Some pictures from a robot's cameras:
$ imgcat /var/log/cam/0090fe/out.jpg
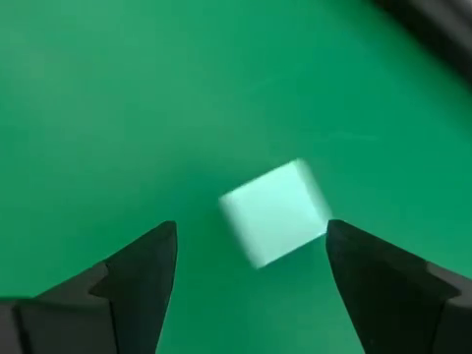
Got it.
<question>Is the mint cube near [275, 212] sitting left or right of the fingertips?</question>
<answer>right</answer>
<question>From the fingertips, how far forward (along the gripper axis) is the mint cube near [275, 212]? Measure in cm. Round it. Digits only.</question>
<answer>1</answer>
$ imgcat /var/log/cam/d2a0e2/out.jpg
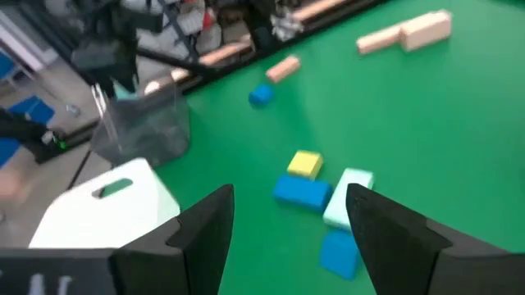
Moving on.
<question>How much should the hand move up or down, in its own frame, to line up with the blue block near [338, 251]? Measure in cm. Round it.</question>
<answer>11 down</answer>
